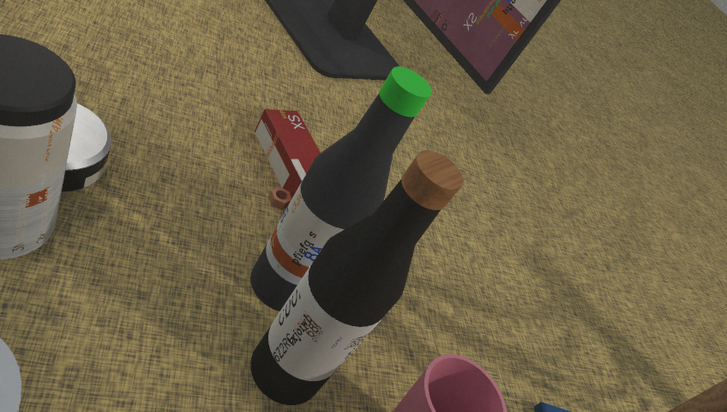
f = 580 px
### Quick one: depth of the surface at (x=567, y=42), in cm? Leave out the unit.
144.7

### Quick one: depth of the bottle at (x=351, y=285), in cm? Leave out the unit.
35.0

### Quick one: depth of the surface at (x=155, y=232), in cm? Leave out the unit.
49.1

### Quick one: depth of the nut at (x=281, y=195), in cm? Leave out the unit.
58.7

